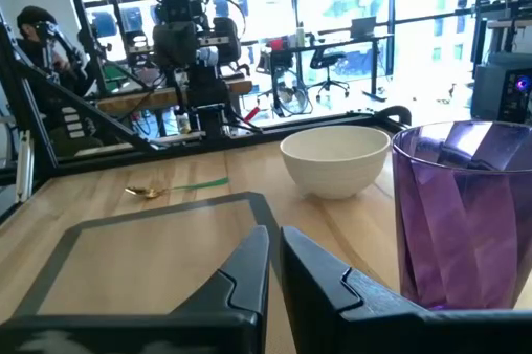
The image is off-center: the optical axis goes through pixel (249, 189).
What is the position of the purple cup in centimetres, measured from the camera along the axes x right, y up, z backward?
(11.1, 0.6, -15.9)
